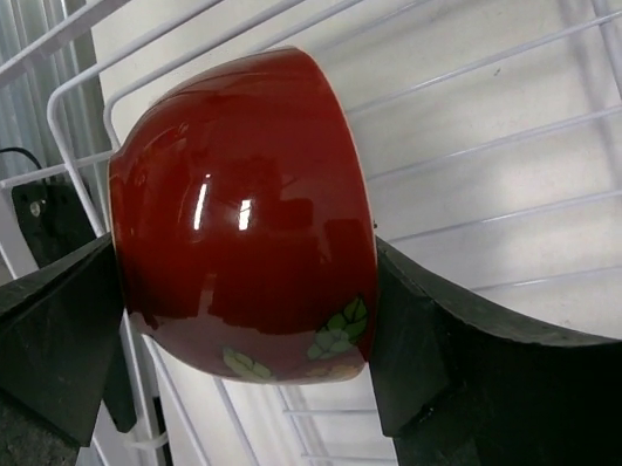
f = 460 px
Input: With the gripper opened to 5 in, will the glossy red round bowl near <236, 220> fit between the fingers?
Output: yes
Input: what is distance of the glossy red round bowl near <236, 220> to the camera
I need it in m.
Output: I'd estimate 0.105 m.
